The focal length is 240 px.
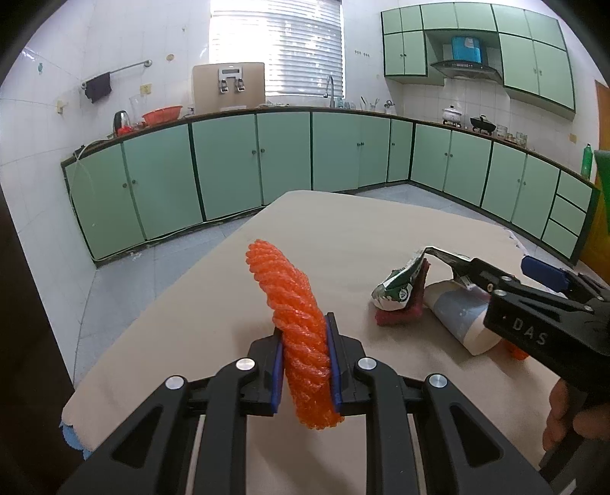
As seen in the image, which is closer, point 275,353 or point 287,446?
point 275,353

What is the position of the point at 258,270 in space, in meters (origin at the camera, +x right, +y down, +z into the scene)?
(-0.025, 0.006, 0.122)

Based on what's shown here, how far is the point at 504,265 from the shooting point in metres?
0.27

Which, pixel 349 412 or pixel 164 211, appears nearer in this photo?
pixel 349 412

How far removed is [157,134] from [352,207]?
1284 millimetres

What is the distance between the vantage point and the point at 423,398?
60 millimetres

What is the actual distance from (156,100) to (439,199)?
268.8cm

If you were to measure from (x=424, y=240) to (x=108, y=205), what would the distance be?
1.59 m

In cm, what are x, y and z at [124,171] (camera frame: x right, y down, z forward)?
(-108.1, -51.9, 99.8)

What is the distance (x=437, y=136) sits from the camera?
1.87 meters

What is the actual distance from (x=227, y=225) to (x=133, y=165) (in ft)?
2.54

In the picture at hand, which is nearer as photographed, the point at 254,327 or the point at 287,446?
the point at 287,446

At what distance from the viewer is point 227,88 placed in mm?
1254

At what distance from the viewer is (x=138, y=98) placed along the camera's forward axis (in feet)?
3.56

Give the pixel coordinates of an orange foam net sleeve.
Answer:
(296, 316)

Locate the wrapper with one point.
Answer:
[400,284]

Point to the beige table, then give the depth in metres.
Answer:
(343, 236), 0.349 metres

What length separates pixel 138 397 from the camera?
133mm

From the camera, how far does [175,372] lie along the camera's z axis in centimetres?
16.1

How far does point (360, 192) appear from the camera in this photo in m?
2.08

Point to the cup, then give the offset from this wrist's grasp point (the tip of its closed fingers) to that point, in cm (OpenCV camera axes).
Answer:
(458,316), offset (12.9, 1.4, 3.4)
